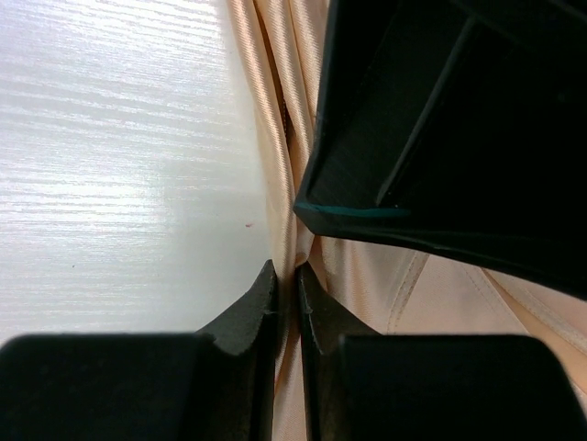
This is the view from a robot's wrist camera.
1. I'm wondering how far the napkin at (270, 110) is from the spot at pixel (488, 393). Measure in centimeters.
Approx. 11.2 centimeters.
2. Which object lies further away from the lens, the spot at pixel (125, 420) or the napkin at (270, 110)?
The napkin at (270, 110).
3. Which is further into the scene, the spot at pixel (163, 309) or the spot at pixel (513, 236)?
The spot at pixel (163, 309).
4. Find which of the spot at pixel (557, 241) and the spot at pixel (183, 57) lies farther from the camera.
The spot at pixel (183, 57).
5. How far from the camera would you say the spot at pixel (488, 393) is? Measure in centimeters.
Approx. 3.1 centimeters.
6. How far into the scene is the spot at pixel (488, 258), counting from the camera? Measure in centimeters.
Approx. 6.6 centimeters.
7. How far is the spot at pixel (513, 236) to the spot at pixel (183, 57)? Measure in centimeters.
Approx. 12.1 centimeters.
